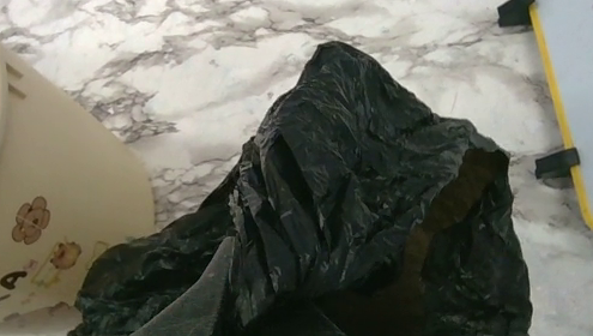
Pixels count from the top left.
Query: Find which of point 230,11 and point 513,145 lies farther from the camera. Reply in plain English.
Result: Looks like point 230,11.
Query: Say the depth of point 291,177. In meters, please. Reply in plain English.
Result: It's roughly 0.118 metres from the lens.
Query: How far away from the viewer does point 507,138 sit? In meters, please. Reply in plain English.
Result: Around 0.457 metres.
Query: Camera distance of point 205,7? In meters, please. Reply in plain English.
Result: It's 0.591 metres away.
